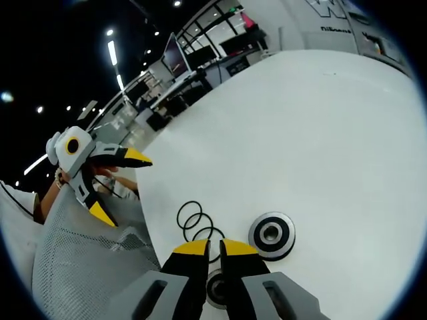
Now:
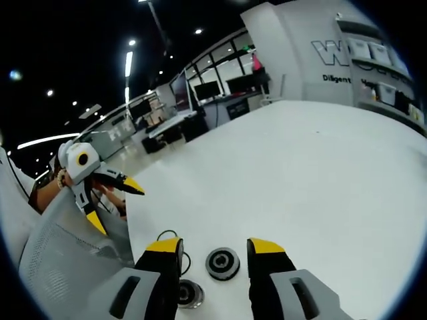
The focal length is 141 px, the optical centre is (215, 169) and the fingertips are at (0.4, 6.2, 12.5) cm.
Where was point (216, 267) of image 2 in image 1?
[264, 243]
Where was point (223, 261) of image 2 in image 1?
[274, 233]
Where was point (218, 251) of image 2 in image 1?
[265, 219]
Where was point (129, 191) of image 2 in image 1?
[133, 166]
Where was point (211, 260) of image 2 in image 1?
[256, 233]
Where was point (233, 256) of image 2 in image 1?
[288, 223]
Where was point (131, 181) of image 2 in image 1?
[133, 153]
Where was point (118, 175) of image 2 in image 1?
[117, 150]
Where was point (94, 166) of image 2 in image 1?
[88, 149]
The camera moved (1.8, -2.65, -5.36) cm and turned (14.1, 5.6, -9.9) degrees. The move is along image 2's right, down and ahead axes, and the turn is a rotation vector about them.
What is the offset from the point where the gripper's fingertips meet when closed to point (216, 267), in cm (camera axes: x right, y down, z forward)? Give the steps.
Match in image 1: (264, 243)
Lens distortion: too large to triangulate
Depth by eye ≈ 13.8 cm
Right of the camera ≈ 0.1 cm
Down from the camera ≈ 11.5 cm
From the fingertips = (right, down, depth) - fingertips = (0.1, 11.5, 13.8) - (0.4, 6.2, 12.5) = (-0.3, 5.3, 1.3) cm
Would the fingertips close on that exact spot? no
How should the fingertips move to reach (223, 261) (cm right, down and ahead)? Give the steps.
Match in image 1: (274, 233)
Lens distortion: too large to triangulate
Depth by eye ≈ 14.2 cm
Right of the camera ≈ 0.9 cm
Down from the camera ≈ 10.9 cm
From the fingertips = (right, down, depth) - fingertips = (0.9, 10.9, 14.2) - (0.4, 6.2, 12.5) = (0.5, 4.7, 1.7) cm
Would the fingertips close on that exact spot? no
